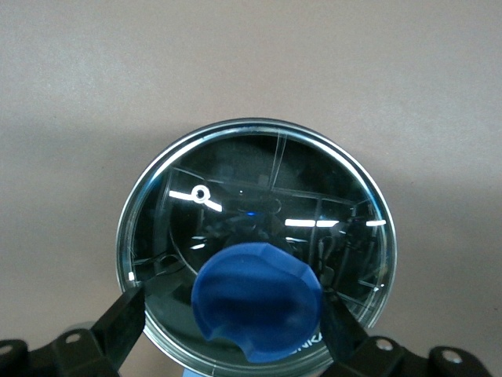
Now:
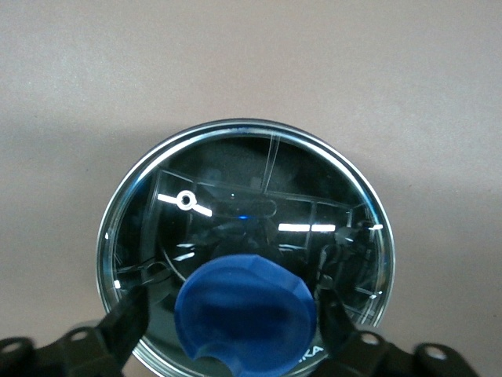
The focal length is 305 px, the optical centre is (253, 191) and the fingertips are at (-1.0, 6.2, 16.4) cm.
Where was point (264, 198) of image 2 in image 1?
[271, 194]
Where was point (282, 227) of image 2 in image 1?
[289, 222]
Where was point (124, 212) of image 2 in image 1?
[141, 206]
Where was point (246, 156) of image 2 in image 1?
[255, 154]
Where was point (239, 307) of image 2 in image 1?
[250, 292]
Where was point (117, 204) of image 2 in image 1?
[135, 198]
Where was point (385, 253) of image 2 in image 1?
[387, 247]
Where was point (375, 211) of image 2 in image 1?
[378, 207]
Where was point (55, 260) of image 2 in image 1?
[72, 253]
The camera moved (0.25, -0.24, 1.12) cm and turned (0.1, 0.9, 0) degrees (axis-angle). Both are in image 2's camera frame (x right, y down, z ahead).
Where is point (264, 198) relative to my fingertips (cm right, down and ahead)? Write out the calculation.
Match in image 1: (271, 194)
Lens distortion: small
Corrected for the turn = (271, 194) rotated by (-0.1, -0.9, 0) degrees = (266, 195)
Shift in y = 195 - 198 = -3 px, too small to triangulate
Estimated depth ≈ 19.9 cm
Right of the camera = (x - centre x) * depth / focal length = (264 - 253) * 19.9 / 305 = 0.7 cm
Down from the camera = (y - centre y) * depth / focal length = (198 - 191) * 19.9 / 305 = 0.5 cm
Offset = (right, down, depth) - fingertips = (0.7, 0.5, 19.9) - (-1.0, 6.2, 16.4) = (1.7, -5.7, 3.5) cm
Between the fingers? no
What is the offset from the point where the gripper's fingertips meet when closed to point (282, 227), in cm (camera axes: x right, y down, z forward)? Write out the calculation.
Match in image 1: (289, 222)
Lens distortion: small
Corrected for the turn = (289, 222) rotated by (-0.1, -0.9, 0) degrees = (284, 222)
Shift in y = 222 - 227 = -5 px, too small to triangulate
Estimated depth ≈ 20.0 cm
Right of the camera = (x - centre x) * depth / focal length = (282 - 253) * 20.0 / 305 = 1.9 cm
Down from the camera = (y - centre y) * depth / focal length = (227 - 191) * 20.0 / 305 = 2.4 cm
Offset = (right, down, depth) - fingertips = (1.9, 2.4, 20.0) - (-1.0, 6.2, 16.4) = (2.9, -3.8, 3.6) cm
Between the fingers? no
